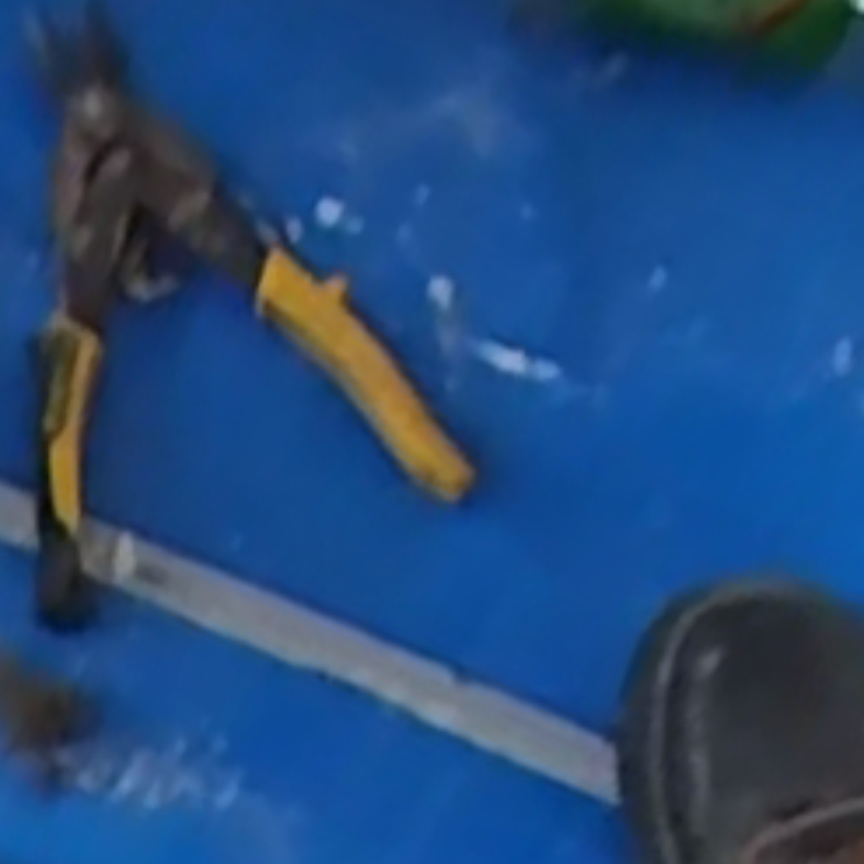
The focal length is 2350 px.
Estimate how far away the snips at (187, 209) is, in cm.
80.4
